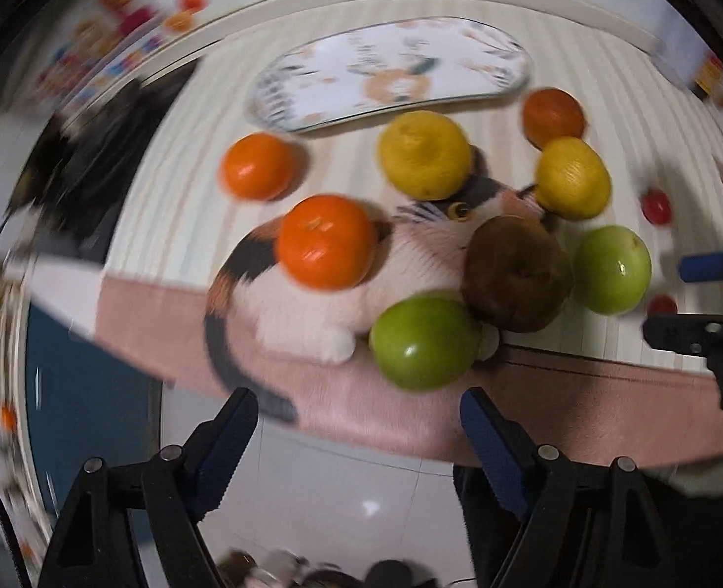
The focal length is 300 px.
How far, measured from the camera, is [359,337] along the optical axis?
19.3 centimetres

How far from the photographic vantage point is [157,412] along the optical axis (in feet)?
3.649

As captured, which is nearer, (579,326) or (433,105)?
(579,326)

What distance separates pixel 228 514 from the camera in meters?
0.942

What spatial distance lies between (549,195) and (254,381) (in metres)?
0.233

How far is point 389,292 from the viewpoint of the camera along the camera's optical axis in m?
0.195

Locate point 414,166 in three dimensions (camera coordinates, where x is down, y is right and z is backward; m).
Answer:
(-0.074, 0.031, -0.164)

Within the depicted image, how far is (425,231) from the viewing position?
19.8 centimetres

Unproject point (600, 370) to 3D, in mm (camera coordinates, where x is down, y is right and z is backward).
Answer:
(47, 156, -148)

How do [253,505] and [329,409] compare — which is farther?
[253,505]

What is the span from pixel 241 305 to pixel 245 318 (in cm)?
1.1

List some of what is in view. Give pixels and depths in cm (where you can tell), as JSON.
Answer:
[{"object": "brown fruit", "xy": [516, 273], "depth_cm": 12.4}, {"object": "oval floral plate", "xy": [395, 65], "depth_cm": 23.3}, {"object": "cat-shaped mat", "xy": [306, 308], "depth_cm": 20.7}, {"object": "green apple", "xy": [425, 342], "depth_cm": 13.4}, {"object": "stove", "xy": [99, 154]}]

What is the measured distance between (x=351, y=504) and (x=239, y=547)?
2.074 ft

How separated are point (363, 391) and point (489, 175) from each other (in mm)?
174

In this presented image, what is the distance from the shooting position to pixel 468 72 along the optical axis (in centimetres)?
21.0

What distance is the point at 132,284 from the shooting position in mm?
269

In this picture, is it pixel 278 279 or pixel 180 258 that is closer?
pixel 278 279

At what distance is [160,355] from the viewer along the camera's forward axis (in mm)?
236
